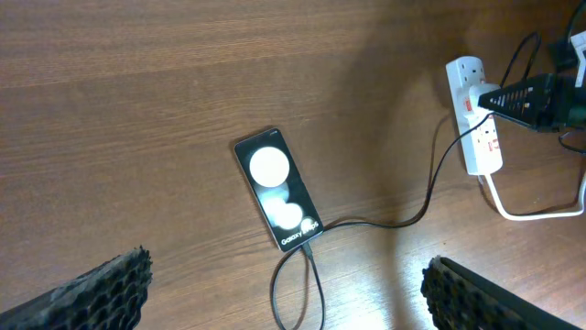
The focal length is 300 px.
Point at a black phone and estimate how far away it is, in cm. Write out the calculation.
Location: (263, 155)
Edges: (254, 136), (303, 242)
Apparent size = sqrt((303 - 254)^2 + (242 - 136)^2) = 117 px
Real size ≈ 16.5 cm
Distance from the camera = focal length * real size / apparent size = 300 * 16.5 / 117 = 42.3 cm
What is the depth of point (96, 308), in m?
0.071
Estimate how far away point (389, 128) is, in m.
0.489
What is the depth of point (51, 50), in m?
0.357
